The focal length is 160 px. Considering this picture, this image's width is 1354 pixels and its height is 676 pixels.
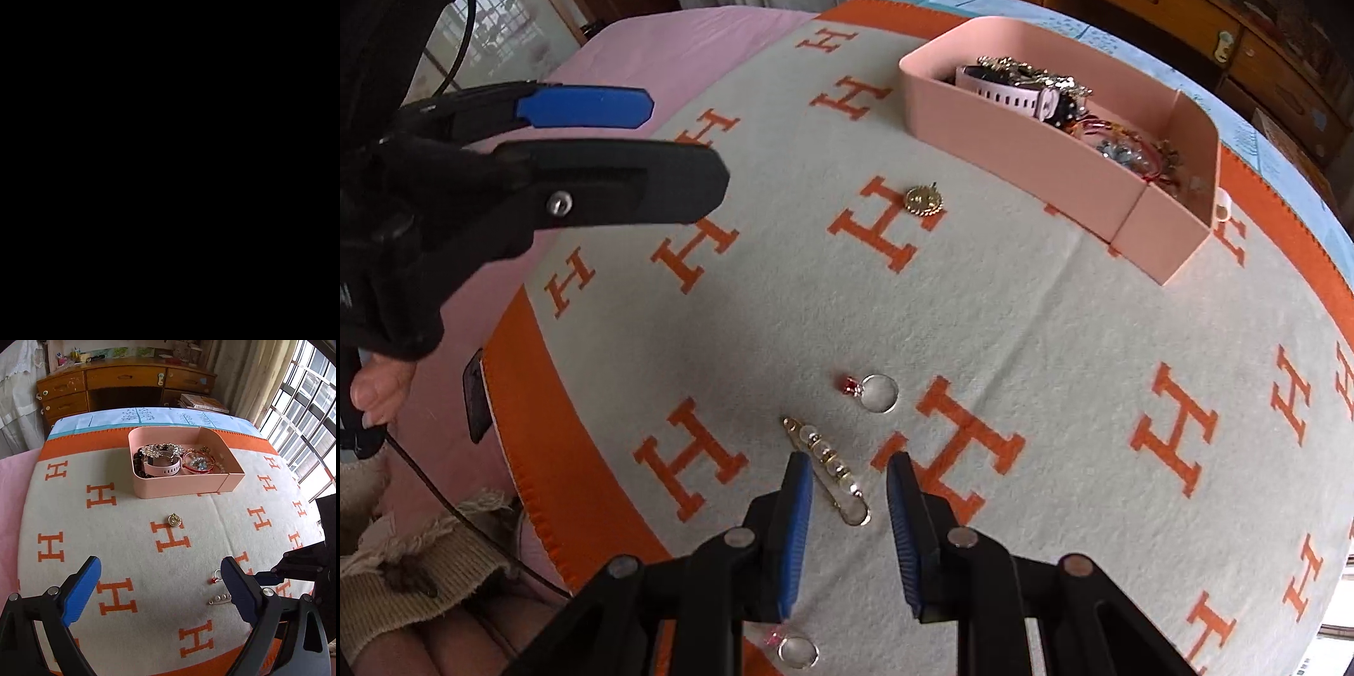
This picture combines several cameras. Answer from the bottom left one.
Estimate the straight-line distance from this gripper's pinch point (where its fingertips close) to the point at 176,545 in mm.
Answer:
83

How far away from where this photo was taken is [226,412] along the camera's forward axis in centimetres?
76.7

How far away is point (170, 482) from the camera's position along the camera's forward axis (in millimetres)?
216

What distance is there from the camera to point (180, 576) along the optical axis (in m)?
0.189

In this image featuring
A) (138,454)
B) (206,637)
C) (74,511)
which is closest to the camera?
(206,637)

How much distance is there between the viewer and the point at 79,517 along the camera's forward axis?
0.668 feet

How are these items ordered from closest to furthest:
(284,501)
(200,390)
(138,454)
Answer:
(138,454)
(284,501)
(200,390)

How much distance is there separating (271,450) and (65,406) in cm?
117.0

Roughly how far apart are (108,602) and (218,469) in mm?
282

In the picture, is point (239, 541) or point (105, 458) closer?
point (239, 541)

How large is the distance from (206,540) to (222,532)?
0.106 feet

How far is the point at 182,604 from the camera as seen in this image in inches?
6.72

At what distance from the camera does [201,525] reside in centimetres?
23.0

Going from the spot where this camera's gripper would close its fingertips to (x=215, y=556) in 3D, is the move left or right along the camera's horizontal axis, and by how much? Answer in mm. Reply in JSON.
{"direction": "right", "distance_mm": 75}

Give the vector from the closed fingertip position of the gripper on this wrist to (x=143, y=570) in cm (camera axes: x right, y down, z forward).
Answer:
(-2.3, 3.6, 5.7)

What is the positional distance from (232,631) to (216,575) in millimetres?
90

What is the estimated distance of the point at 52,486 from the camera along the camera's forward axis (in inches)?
8.69

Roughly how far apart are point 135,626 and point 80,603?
11.6cm

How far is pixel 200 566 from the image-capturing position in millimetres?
199

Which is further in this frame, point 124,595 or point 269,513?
point 269,513

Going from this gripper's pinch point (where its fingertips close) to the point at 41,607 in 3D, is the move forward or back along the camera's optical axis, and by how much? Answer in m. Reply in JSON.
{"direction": "back", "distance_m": 0.082}

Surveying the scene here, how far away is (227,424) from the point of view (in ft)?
1.403

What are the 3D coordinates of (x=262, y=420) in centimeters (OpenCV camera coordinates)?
(47.7, -44.3, 60.6)

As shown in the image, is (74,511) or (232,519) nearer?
(74,511)

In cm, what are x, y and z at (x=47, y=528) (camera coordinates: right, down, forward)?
(-17.8, 2.9, 18.5)

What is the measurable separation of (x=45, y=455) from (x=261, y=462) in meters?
0.513

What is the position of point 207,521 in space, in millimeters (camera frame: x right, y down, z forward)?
(60, 19, 236)
